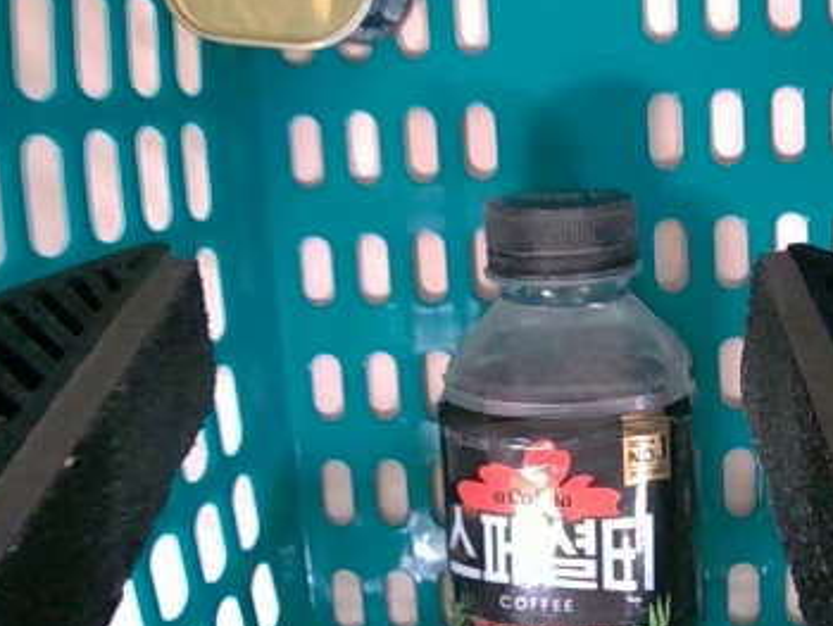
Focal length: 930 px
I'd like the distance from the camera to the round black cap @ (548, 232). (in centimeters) approx. 22.6 centimeters
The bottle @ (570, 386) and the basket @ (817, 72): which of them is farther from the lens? the basket
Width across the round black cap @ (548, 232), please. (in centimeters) approx. 2.1 centimeters
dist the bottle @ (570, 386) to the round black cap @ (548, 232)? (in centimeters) approx. 3.7 centimeters
